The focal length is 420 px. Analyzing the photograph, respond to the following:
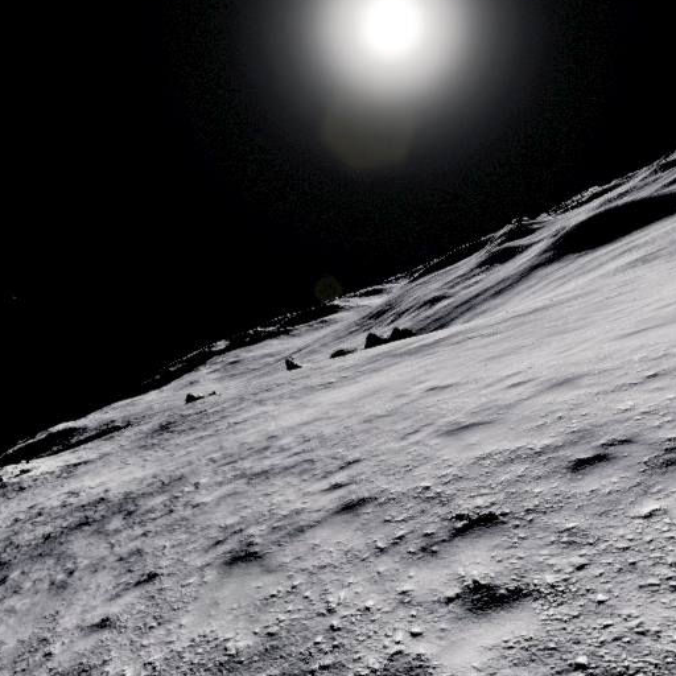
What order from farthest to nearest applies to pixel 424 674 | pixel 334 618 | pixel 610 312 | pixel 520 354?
pixel 610 312 > pixel 520 354 > pixel 334 618 > pixel 424 674

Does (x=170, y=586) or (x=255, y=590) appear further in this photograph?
(x=170, y=586)

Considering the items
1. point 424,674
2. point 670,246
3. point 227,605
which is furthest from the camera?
point 670,246

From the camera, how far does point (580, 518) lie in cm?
368

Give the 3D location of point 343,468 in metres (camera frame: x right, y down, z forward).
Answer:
(0.09, 2.57, 8.09)

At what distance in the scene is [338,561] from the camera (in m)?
4.71

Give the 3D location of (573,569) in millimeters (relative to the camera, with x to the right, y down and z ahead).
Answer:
(1723, 1726, 3141)

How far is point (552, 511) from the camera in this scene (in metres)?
3.93

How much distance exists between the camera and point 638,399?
5.38m

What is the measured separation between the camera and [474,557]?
3.76 metres

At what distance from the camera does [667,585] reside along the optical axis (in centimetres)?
266

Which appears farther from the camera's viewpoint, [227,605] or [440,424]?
[440,424]

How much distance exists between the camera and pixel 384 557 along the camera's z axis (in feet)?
14.4

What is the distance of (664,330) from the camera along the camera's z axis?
778 cm

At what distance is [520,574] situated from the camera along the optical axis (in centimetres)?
333

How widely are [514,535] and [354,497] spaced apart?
2.91 metres

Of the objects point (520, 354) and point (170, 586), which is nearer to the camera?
point (170, 586)

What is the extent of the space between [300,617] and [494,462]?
295cm

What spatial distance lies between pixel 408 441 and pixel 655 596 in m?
5.34

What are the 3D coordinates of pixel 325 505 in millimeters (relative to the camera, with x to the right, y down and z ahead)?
(-217, 2682, 6545)

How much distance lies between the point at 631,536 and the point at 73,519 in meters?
18.8

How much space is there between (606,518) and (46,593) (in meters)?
10.7

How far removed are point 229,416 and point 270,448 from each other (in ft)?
50.9
